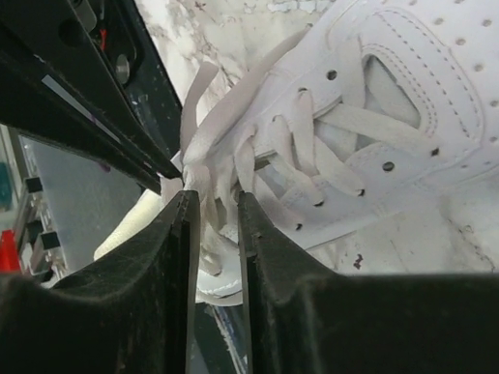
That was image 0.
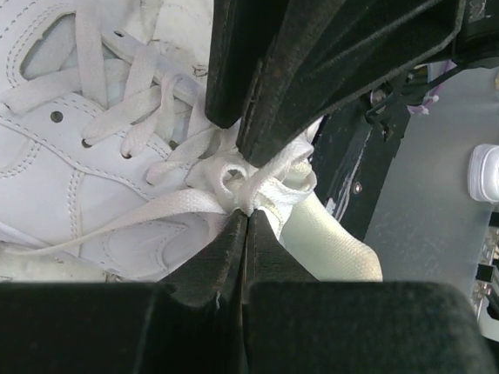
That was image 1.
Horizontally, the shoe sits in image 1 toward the left.
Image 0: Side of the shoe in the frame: right.
